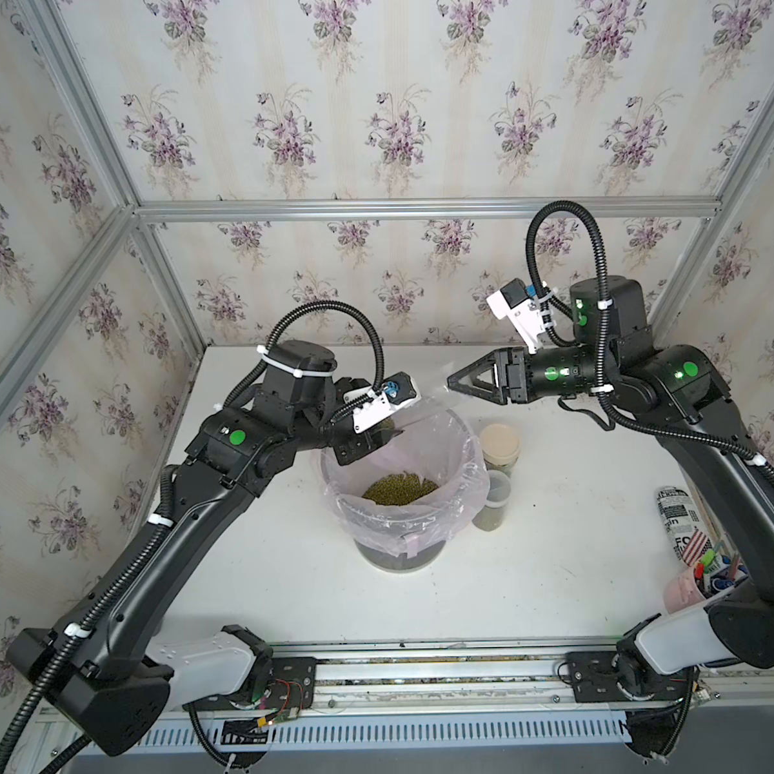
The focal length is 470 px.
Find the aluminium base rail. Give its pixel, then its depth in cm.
(453, 698), 73.8 cm
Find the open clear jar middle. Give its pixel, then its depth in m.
(491, 518), 0.921 m
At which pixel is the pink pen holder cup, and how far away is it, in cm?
(684, 587), 76.2 cm
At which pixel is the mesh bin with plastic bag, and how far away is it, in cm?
(401, 504), 66.1 cm
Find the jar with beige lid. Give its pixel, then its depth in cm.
(501, 450), 85.6 cm
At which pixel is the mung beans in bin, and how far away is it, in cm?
(396, 489), 93.3 cm
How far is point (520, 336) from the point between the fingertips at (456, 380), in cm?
10.6
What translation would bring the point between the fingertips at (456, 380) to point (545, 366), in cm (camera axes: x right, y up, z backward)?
9.5, 1.5, 7.6
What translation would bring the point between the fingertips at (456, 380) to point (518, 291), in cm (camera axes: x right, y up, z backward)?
6.8, 10.5, 5.5
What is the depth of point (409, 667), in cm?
76.7
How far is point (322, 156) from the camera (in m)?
0.918
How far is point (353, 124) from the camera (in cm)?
88.0
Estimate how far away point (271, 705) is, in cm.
71.8
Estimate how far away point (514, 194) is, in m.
0.979
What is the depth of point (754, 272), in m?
0.920
